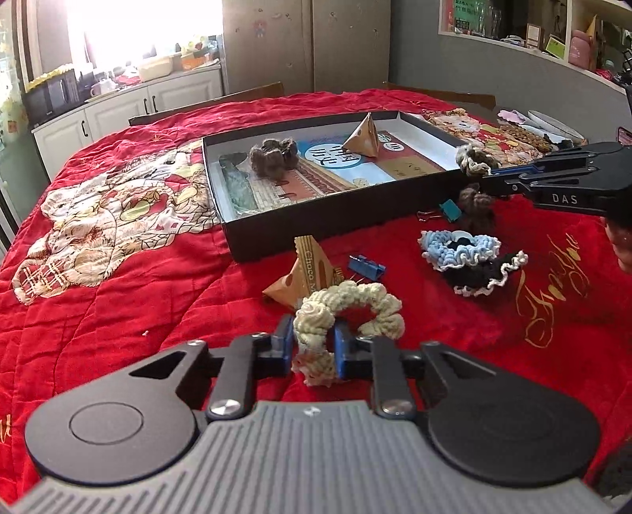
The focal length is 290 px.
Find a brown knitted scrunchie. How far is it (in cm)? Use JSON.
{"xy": [273, 156], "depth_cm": 30.1}
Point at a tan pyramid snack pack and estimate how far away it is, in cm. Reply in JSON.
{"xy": [362, 137], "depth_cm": 34.4}
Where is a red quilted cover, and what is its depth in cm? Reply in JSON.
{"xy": [119, 301], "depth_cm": 19.7}
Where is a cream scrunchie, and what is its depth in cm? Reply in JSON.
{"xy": [348, 312], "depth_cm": 15.5}
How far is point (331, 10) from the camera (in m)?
1.110
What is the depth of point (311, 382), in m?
0.146
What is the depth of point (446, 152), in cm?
36.2
